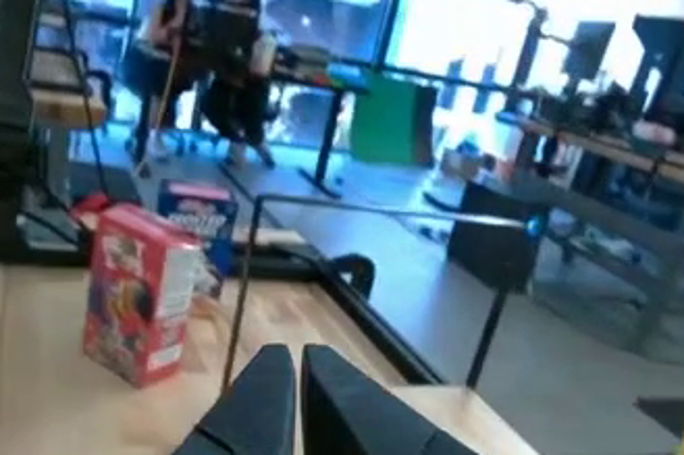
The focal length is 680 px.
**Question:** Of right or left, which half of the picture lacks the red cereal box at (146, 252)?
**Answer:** right

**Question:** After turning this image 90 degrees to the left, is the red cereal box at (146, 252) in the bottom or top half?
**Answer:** bottom

